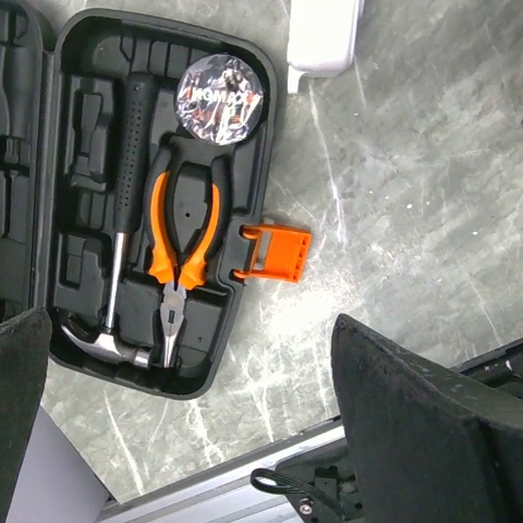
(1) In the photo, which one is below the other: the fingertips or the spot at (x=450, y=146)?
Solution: In the photo, the fingertips are below the spot at (x=450, y=146).
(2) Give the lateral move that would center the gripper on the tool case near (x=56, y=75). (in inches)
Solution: My estimate is 3.7 inches to the left.
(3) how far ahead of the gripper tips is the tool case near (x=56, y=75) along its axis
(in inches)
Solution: 7.7 inches or so.
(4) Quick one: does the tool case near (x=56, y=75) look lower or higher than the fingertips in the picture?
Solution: The tool case near (x=56, y=75) is higher in the picture.
